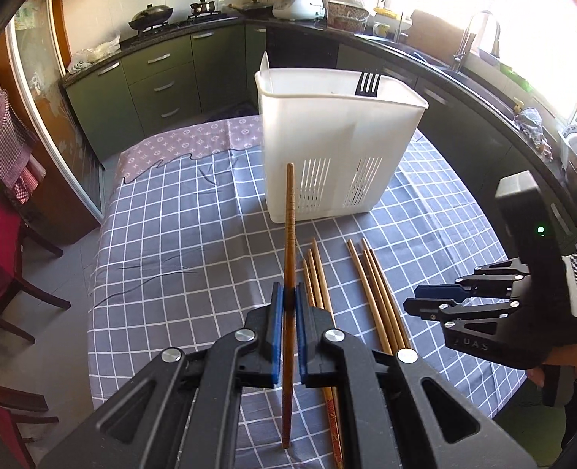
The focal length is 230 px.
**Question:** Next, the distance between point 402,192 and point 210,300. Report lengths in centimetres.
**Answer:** roughly 29.0 cm

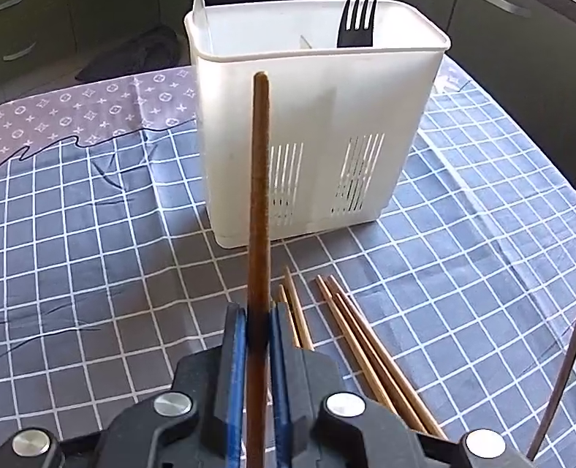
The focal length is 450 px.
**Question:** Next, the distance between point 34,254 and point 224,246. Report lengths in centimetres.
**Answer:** roughly 14.6 cm

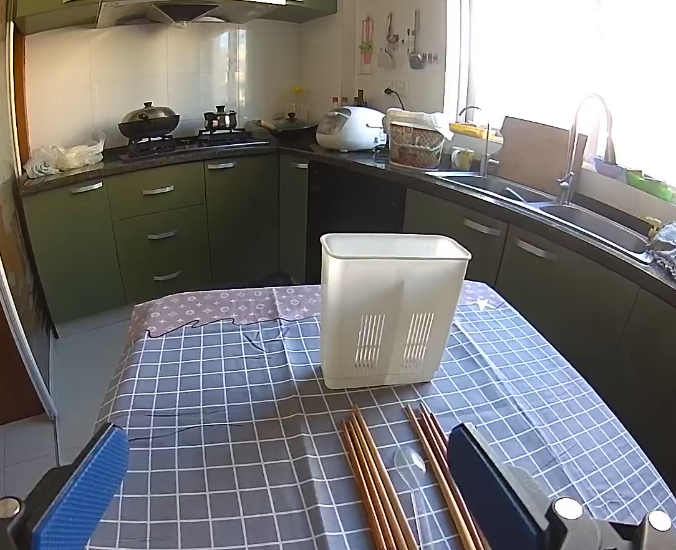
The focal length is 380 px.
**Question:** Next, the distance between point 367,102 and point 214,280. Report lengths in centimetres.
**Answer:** roughly 131.5 cm

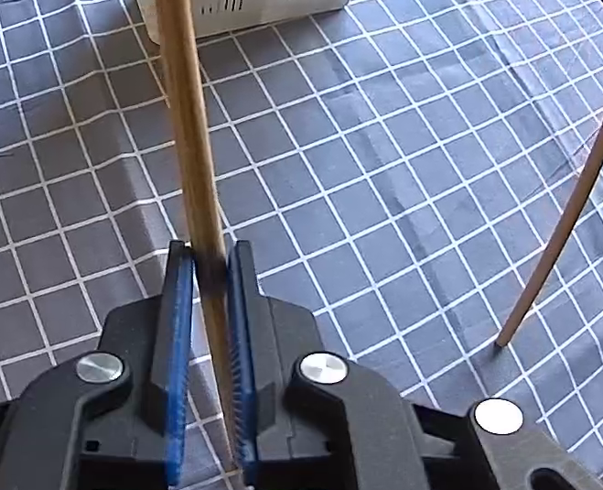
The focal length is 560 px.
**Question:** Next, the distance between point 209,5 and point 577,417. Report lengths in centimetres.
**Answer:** roughly 30.9 cm

